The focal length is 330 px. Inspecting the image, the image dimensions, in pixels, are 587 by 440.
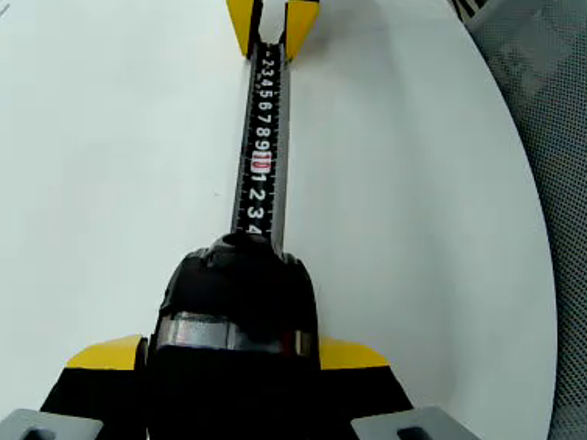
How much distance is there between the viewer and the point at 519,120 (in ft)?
0.767

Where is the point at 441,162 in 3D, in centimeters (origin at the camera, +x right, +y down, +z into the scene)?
(9.7, -3.4, 19.7)

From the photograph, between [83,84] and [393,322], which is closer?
[393,322]

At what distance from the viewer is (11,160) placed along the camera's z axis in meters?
0.167

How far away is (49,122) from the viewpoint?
182 mm

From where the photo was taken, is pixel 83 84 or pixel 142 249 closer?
pixel 142 249

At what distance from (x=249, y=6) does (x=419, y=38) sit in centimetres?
15.7

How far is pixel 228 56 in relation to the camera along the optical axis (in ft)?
0.707

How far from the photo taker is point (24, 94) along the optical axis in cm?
19.1

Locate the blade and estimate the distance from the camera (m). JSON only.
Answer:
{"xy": [263, 136], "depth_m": 0.186}

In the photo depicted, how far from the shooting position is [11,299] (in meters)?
0.136

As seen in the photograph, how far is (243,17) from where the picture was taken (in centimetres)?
19.6

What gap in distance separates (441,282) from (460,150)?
0.093m

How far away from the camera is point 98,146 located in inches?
7.00

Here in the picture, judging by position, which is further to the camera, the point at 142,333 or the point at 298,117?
the point at 298,117

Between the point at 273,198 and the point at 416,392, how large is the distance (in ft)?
0.422

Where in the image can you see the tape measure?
(231, 363)

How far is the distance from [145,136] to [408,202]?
163mm

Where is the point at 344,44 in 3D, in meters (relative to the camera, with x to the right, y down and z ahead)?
(0.044, -0.136, 0.231)
